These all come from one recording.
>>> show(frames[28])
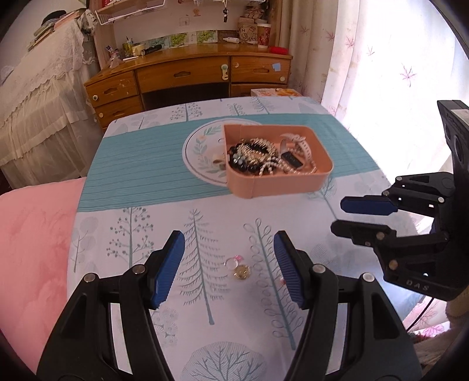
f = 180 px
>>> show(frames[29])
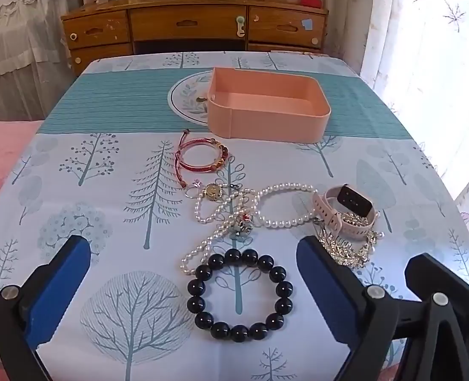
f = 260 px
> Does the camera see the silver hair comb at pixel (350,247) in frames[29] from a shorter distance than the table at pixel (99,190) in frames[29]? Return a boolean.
True
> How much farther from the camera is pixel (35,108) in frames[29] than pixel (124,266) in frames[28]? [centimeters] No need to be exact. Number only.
82
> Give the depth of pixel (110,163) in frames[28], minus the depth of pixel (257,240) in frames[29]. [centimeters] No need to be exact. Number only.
7
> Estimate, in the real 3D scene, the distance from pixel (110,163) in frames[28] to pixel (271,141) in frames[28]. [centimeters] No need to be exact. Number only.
34
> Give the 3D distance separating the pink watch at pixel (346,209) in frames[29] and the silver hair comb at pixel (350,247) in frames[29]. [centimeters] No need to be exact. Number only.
6
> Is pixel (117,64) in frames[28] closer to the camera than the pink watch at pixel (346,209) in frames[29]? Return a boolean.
False
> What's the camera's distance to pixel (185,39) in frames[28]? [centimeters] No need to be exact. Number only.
100
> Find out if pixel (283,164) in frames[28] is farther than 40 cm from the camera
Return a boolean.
False
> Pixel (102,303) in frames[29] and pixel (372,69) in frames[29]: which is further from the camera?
pixel (372,69) in frames[29]
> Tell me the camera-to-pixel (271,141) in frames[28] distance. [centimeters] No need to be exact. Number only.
35
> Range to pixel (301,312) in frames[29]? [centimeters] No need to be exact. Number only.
21
